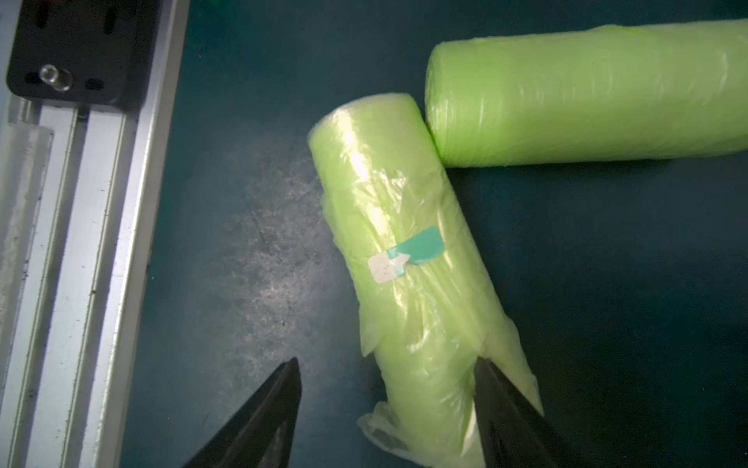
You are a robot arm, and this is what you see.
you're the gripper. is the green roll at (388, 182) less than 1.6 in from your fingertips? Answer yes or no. No.
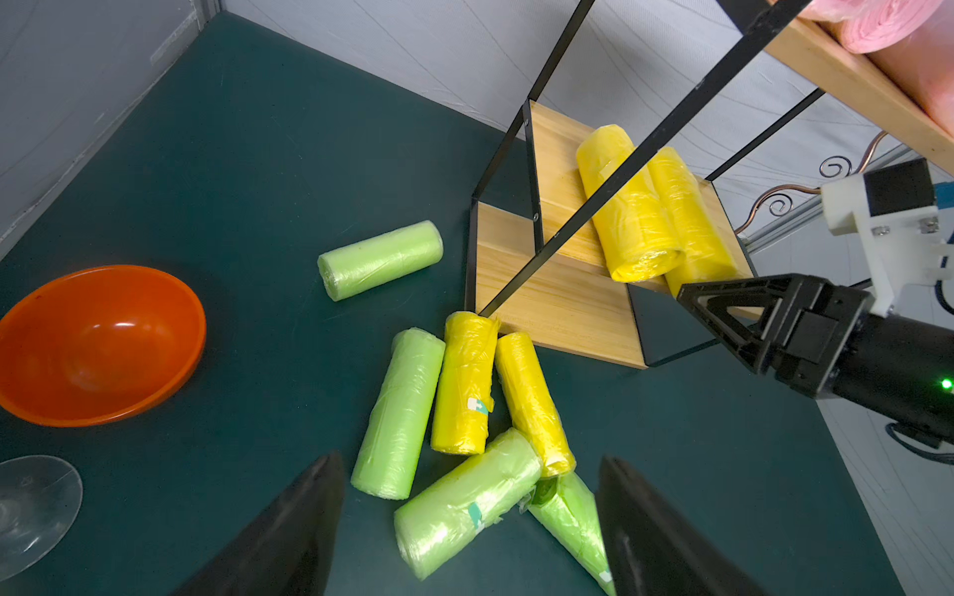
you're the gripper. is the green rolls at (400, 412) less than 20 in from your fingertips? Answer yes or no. Yes.
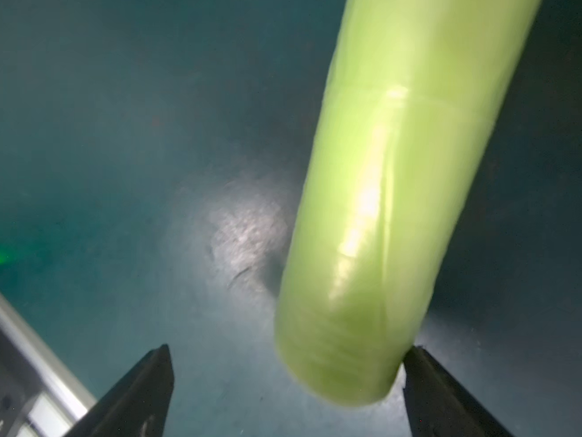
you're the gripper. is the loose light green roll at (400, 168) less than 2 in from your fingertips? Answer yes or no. No.
